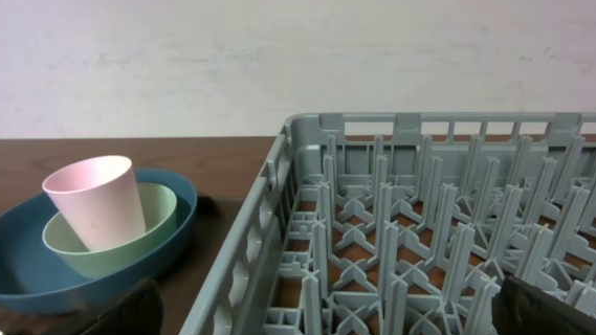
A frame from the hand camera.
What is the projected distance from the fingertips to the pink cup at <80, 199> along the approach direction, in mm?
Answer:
Approximately 186 millimetres.
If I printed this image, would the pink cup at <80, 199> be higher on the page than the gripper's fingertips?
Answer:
Yep.
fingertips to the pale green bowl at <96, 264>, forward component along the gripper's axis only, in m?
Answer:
The pale green bowl at <96, 264> is 0.162 metres ahead.
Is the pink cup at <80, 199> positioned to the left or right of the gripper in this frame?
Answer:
Left!
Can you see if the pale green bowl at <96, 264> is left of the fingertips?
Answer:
Yep.
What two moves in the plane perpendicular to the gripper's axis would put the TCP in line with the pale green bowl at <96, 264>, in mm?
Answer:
To center the pale green bowl at <96, 264> on the tool axis, the gripper moves 196 millimetres left and 113 millimetres down.
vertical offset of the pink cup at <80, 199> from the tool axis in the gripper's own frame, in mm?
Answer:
For the arm to point straight at the pink cup at <80, 199>, its up/down shift in gripper coordinates is 62 millimetres down.
